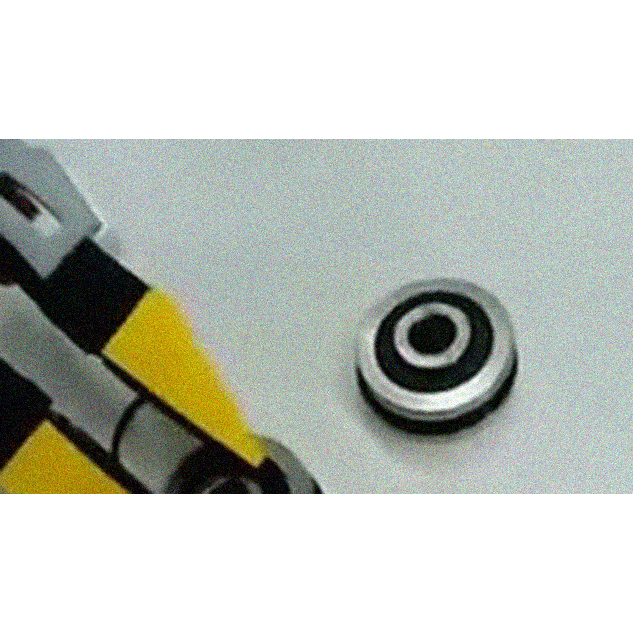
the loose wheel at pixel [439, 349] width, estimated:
4.2 centimetres
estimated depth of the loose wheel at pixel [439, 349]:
14.5 centimetres
